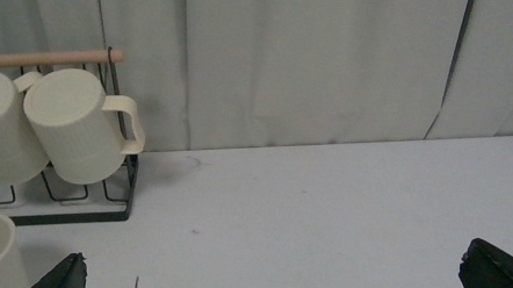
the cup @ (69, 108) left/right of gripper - Left
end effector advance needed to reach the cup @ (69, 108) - 313 millimeters
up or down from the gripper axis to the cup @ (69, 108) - Down
